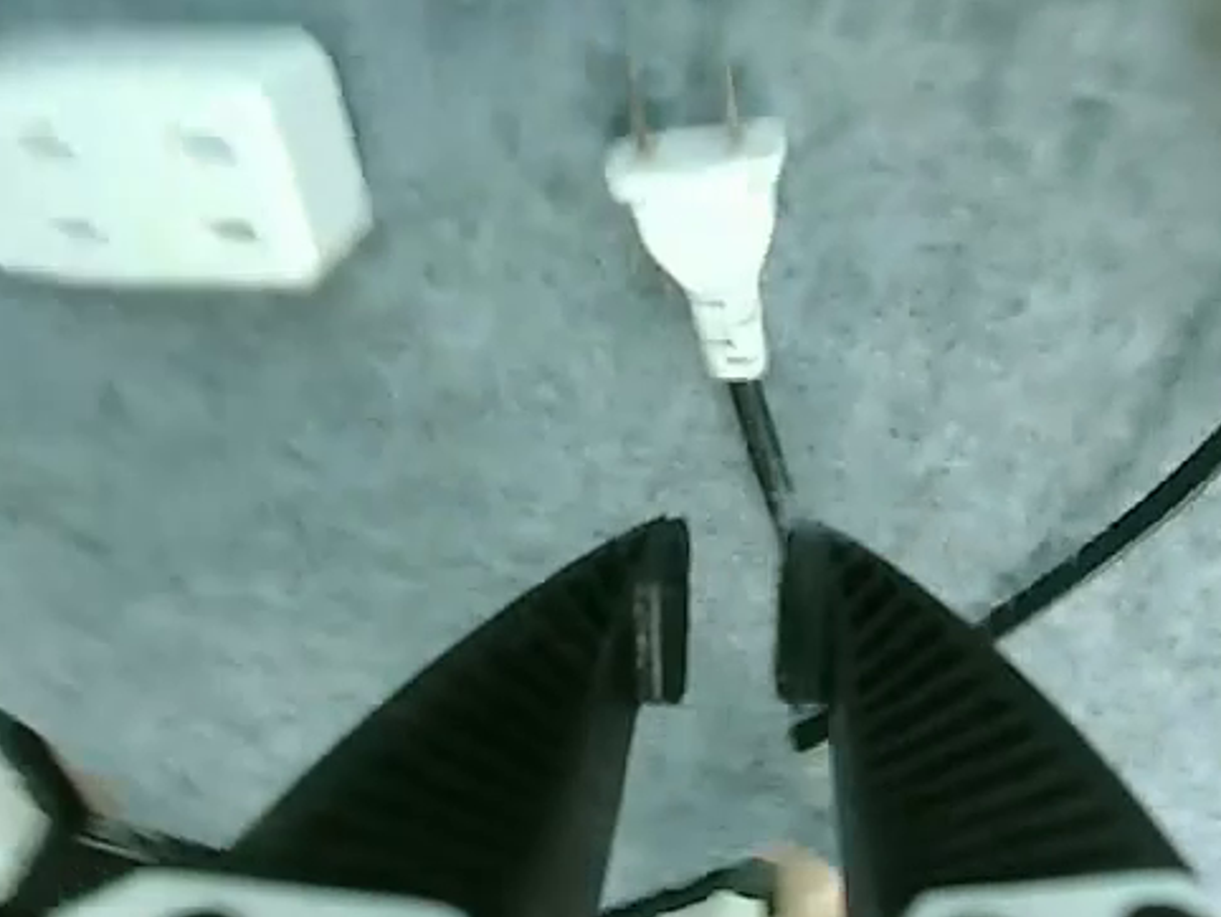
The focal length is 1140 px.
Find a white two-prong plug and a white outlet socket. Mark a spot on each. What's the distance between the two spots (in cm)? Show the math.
White two-prong plug: at (692, 186), depth ≈ 15.5 cm
White outlet socket: at (176, 155), depth ≈ 14.1 cm
Gap in the image plane ≈ 6.3 cm
Depth gap = 15.5 - 14.1 = 1.4 cm
Total distance = √(gap in the image plane² + depth gap²) = √(6.3² + 1.4²) = 6.5 cm
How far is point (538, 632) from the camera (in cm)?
10.5
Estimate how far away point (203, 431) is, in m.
0.188
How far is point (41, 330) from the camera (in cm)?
17.8
